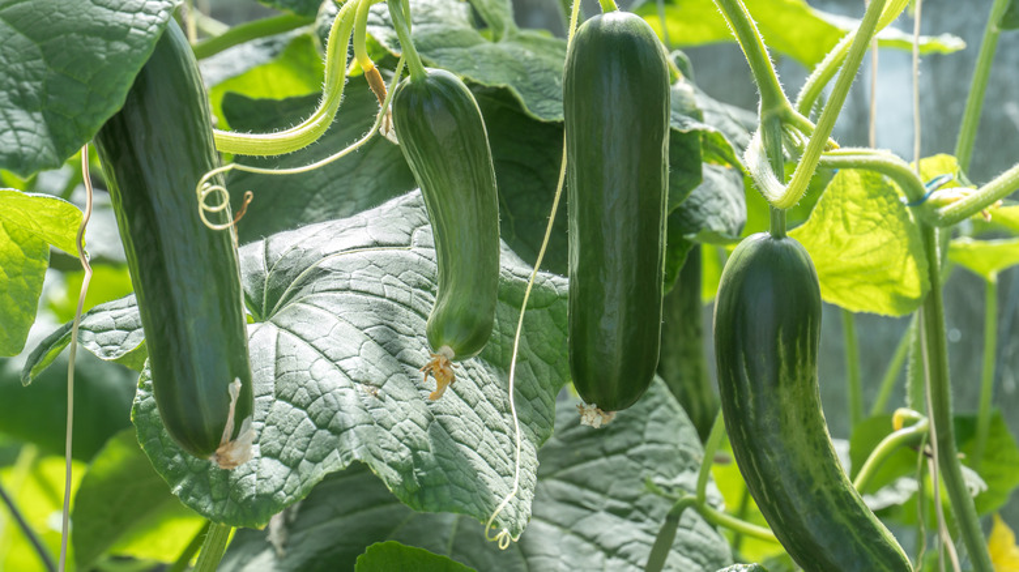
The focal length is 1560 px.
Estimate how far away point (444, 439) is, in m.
0.663
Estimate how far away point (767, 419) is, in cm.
61.0
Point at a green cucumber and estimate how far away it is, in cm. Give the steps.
Pixel: (182, 256)
Endpoints: (166, 29), (221, 464)
Size in pixels = √((221 - 166)² + (464 - 29)²) = 438 px
Actual size ≈ 15.7 cm
Distance from the camera = focal length × actual size / size in pixels = 1560 × 15.7 / 438 = 55.9 cm
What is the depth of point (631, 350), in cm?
59.0
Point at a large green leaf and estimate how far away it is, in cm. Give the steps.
Pixel: (372, 378)
Endpoints: (133, 413), (565, 350)
Size in pixels = √((565 - 133)² + (413 - 350)²) = 437 px
Actual size ≈ 18.8 cm
Distance from the camera = focal length × actual size / size in pixels = 1560 × 18.8 / 437 = 67.1 cm
